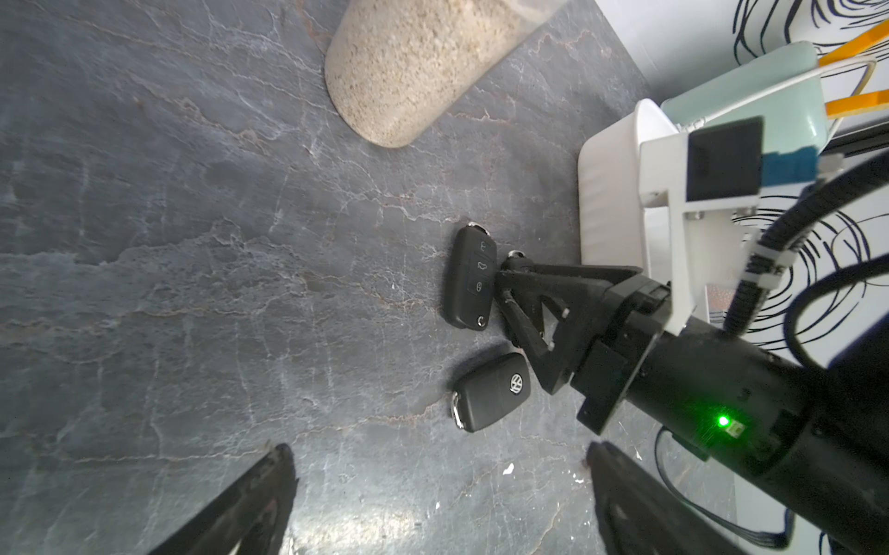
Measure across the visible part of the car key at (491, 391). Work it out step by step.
Actual span ~ 3.5 cm
Edge pixels: (478, 368), (504, 415)
Span in pixels = sqrt((504 - 478)**2 + (415 - 368)**2) = 54 px
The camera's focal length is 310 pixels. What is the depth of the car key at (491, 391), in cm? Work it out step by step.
Distance from the camera = focal length * actual span / span in pixels = 310 * 3.5 / 54 = 20.1 cm
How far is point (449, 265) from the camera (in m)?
0.20
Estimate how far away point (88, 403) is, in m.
0.11
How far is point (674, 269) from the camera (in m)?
0.15
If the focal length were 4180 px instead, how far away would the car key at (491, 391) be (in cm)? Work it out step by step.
Distance from the camera = focal length * actual span / span in pixels = 4180 * 3.5 / 54 = 270.9 cm
